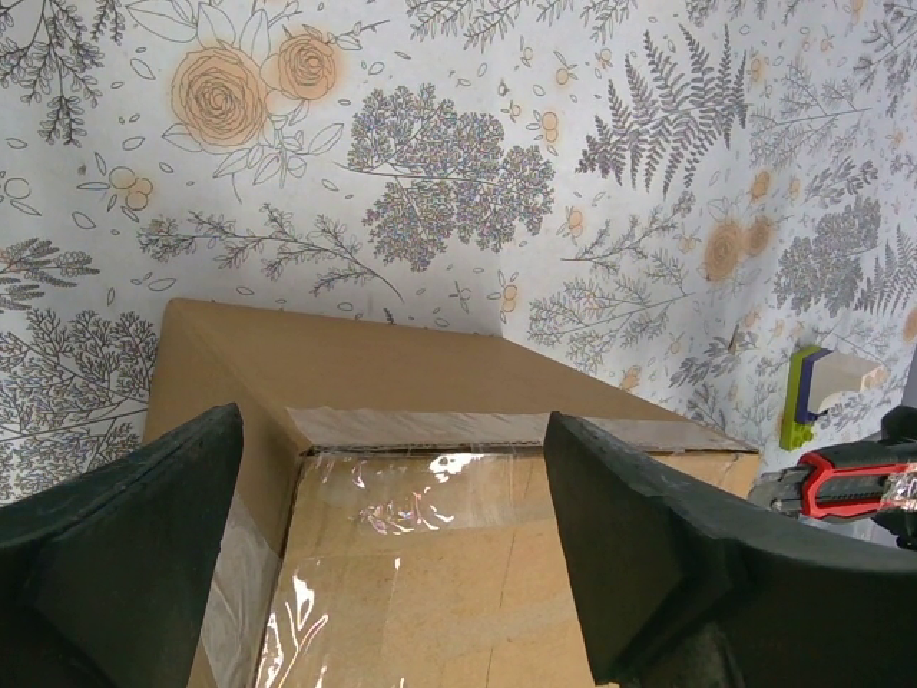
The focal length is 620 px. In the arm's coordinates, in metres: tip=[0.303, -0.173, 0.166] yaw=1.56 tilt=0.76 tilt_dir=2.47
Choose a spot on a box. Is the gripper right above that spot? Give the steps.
Box: at (366, 397)
Going straight down, the gripper lands at: (343, 393)
Gap right in the image ~ 0.011 m
Gap up in the image ~ -0.006 m
Image right, in the arm's axes = (cos(yaw), sin(yaw)) = (cos(1.56), sin(1.56)) = (0.011, 1.000)
Image up, in the arm's axes = (-sin(yaw), cos(yaw)) = (-1.000, 0.011)
Move = gap right * image right + gap up * image up = 0.011 * (0.011, 1.000) + (-0.006) * (-1.000, 0.011) = (0.006, 0.011) m
Goal = tip + move = (0.303, -0.173) + (0.006, 0.011) = (0.309, -0.162) m
Length of the move = sqrt(0.006**2 + 0.011**2) = 0.013 m
Lined up (within 0.02 m)? 0.013 < 0.02, so yes
